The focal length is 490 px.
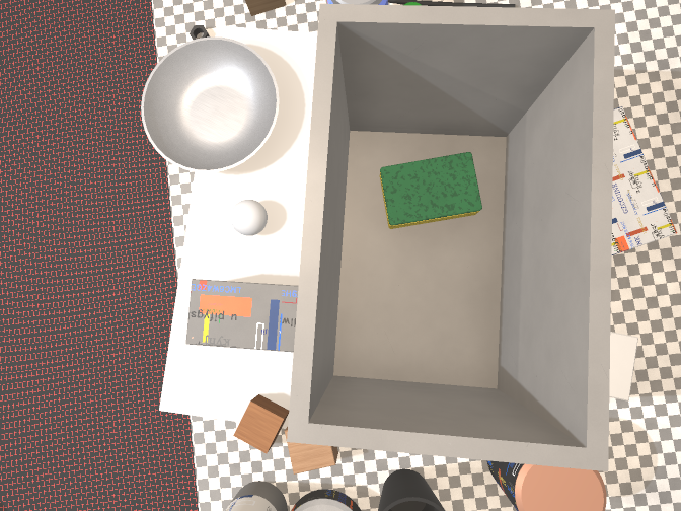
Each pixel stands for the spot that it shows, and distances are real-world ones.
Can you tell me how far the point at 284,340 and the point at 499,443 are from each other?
0.730 ft

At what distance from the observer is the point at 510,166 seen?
0.524m

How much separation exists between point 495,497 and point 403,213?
31.0 cm

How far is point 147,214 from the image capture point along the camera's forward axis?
120.4 centimetres

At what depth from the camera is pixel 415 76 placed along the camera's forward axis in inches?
16.49

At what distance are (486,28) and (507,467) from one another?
36.5cm

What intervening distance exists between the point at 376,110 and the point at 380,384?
0.276 meters

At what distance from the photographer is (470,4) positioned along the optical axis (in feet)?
1.849

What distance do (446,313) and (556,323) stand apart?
17.2cm

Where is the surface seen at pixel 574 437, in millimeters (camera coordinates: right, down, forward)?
(154, 120, 326)

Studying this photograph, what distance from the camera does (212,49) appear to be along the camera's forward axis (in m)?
0.558

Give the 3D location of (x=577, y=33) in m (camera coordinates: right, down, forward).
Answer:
(0.163, -0.153, 0.341)

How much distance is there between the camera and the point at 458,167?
51.8 centimetres

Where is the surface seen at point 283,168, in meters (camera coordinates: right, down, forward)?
(-0.066, -0.099, 0.563)

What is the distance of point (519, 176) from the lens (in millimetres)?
488

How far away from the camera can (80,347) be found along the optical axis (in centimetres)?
118.1

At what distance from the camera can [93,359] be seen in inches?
46.29
